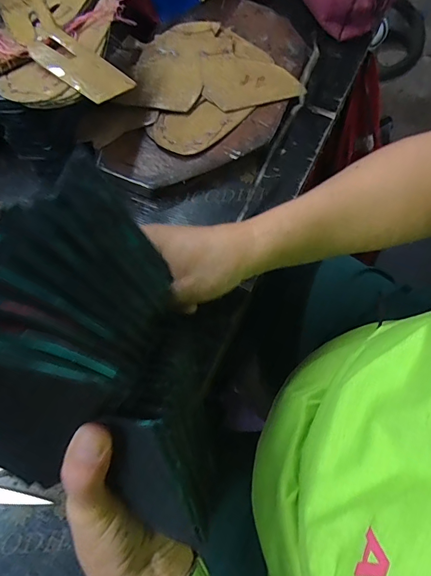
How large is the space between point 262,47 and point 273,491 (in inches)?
17.85

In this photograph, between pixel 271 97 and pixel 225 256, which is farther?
pixel 271 97

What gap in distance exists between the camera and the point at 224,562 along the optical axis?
376mm

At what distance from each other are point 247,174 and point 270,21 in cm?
19.3

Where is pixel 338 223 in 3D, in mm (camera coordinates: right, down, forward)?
(93, -48, 294)

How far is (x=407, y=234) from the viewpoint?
310 mm

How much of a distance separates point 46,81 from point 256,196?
206 mm

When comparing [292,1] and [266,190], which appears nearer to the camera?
[266,190]

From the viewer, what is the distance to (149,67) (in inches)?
15.65

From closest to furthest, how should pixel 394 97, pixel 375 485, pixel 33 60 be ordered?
pixel 375 485, pixel 33 60, pixel 394 97

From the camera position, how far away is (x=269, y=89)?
1.325ft

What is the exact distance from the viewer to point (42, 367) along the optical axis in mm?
156

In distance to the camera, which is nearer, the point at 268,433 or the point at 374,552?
the point at 374,552

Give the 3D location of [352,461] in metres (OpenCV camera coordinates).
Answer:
(0.089, 0.113, 0.254)

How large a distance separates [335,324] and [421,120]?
4.127 ft

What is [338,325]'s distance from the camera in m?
0.463

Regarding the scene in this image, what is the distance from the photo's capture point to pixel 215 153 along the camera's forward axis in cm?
38.5

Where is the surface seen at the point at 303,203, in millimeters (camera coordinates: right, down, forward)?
(66, -63, 293)

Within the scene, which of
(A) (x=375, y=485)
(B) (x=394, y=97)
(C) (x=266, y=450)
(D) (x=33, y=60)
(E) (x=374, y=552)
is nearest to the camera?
(E) (x=374, y=552)

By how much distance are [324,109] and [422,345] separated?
0.291 metres

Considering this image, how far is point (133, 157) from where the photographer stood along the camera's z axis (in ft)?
1.262

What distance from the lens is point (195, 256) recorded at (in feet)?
0.875

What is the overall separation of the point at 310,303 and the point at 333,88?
24.6 centimetres
